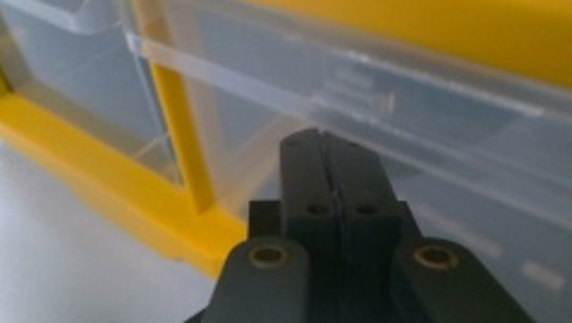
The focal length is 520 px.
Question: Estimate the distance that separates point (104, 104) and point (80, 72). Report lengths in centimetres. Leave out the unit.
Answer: 1.3

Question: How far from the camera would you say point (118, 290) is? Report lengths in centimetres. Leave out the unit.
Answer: 17.8

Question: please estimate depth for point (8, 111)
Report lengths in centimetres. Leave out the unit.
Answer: 21.5

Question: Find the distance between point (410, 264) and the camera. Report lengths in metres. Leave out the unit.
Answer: 0.070

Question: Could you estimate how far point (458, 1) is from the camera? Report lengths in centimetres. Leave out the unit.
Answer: 6.9

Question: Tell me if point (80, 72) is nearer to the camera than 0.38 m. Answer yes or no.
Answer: Yes.

